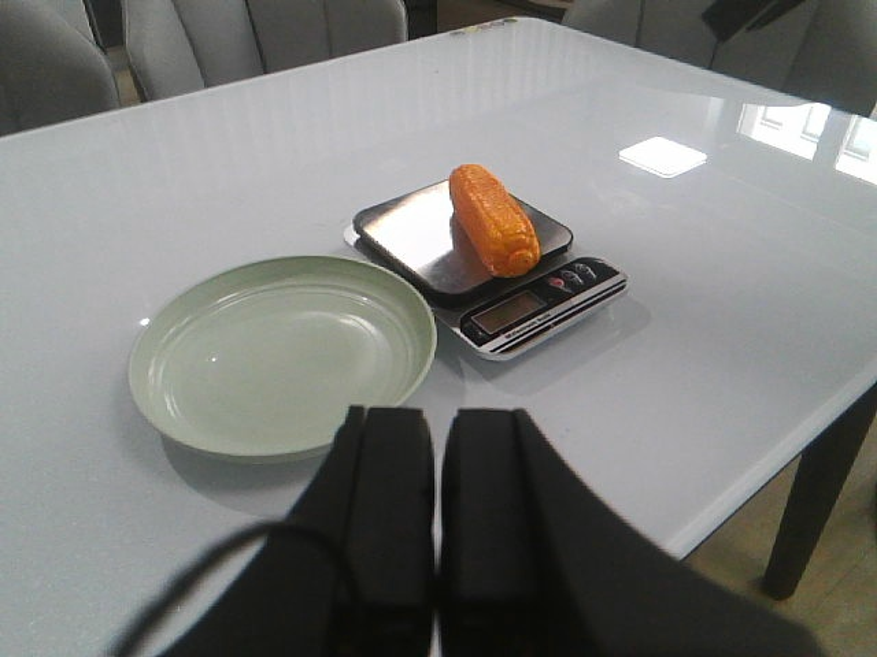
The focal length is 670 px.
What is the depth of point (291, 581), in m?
0.070
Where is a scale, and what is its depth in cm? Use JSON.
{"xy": [409, 233], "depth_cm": 53.2}
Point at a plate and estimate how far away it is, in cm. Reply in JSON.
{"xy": [248, 370], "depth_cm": 45.3}
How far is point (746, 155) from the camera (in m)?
0.726
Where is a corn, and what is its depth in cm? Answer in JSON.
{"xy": [498, 226], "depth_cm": 47.0}
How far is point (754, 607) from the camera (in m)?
0.064
